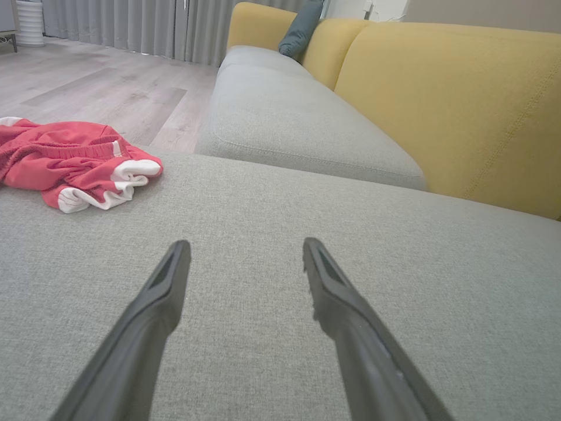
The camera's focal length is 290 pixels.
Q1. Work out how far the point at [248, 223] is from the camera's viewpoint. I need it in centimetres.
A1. 29.7

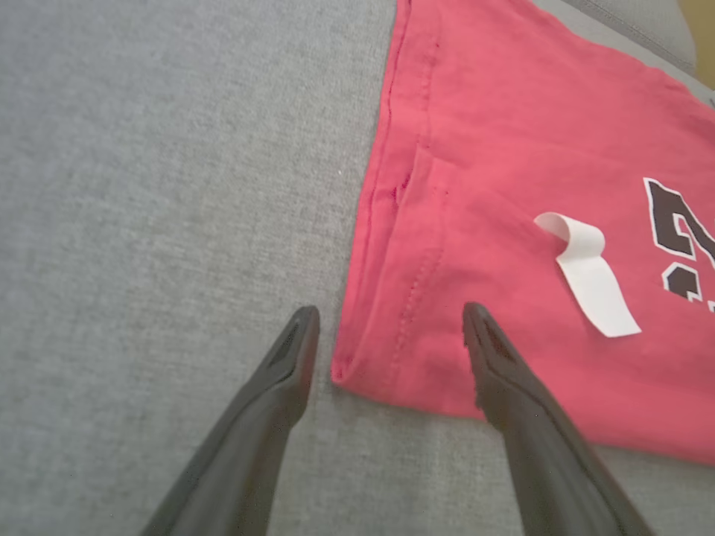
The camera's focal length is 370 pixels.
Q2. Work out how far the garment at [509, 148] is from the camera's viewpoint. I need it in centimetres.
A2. 15.8

